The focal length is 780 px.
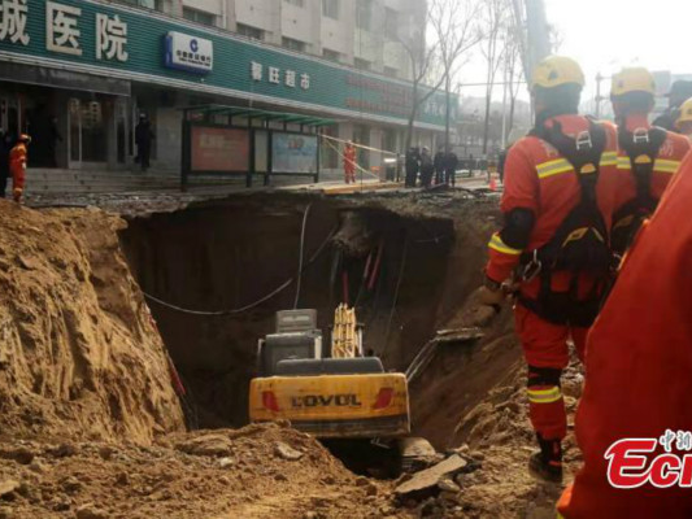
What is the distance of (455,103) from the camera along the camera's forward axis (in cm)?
4872

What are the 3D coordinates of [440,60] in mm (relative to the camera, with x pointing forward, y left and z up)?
(40392, -4897, 10324)

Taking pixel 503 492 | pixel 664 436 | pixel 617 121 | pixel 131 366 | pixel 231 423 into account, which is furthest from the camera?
pixel 231 423

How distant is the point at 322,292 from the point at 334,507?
42.6ft

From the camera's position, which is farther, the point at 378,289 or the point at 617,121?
the point at 378,289

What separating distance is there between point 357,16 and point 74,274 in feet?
106

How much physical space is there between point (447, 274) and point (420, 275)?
112 centimetres

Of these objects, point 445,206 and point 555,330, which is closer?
point 555,330

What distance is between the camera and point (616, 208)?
175 inches

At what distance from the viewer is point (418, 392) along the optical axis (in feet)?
36.4

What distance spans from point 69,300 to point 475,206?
30.9 feet

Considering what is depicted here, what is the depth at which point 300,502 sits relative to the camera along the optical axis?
13.4ft

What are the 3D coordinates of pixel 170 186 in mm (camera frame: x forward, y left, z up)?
(22780, 5190, 2170)

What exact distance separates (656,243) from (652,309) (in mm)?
97

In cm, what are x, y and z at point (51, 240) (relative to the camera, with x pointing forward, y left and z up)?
(917, 353, 23)

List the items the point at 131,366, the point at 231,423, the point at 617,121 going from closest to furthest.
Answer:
the point at 617,121 < the point at 131,366 < the point at 231,423

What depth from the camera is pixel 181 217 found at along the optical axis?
52.2 ft

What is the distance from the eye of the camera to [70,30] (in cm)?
2062

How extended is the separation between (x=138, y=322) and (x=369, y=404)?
421 centimetres

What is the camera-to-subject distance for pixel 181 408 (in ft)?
33.4

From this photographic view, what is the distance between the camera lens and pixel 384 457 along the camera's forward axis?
8059mm

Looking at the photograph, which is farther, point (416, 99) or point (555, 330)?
point (416, 99)

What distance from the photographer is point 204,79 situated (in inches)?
1022
